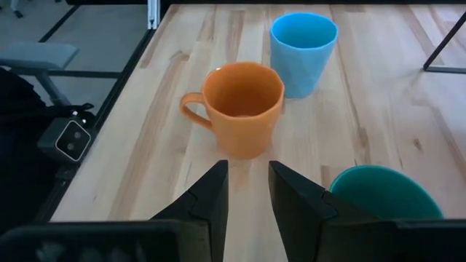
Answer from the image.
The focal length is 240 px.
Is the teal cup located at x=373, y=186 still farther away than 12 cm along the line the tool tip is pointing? nope
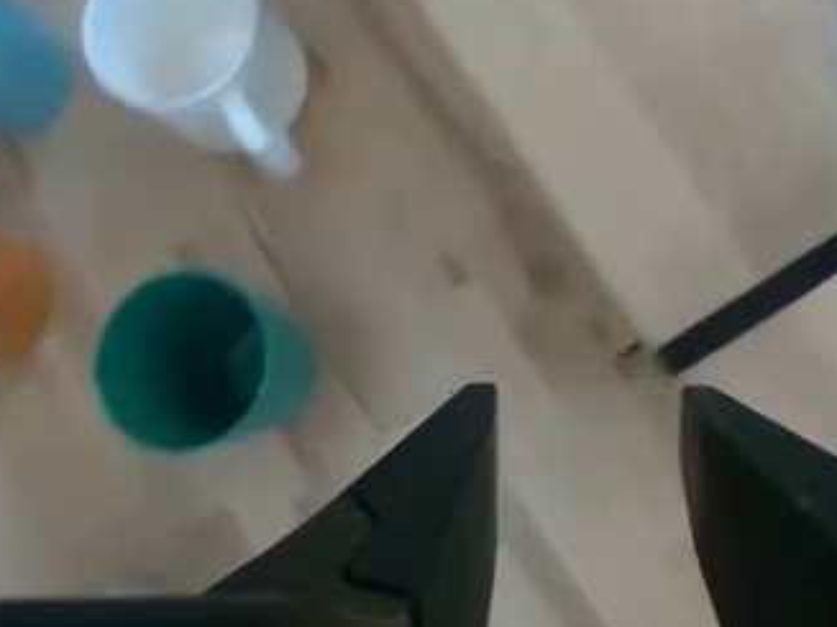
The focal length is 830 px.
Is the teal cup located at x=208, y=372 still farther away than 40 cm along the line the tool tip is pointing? nope
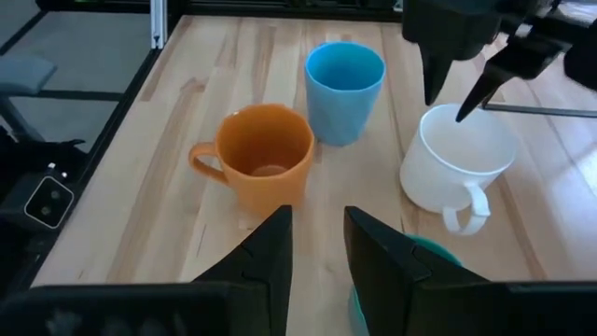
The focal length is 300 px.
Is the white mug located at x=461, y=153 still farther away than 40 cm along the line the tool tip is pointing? nope
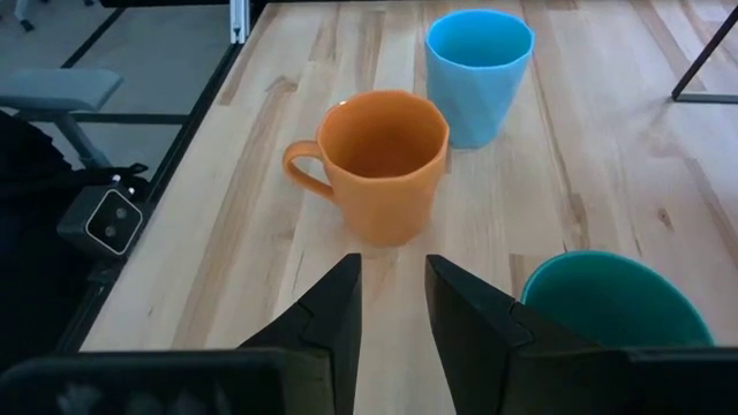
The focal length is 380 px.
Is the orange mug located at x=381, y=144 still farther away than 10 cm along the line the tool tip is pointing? yep
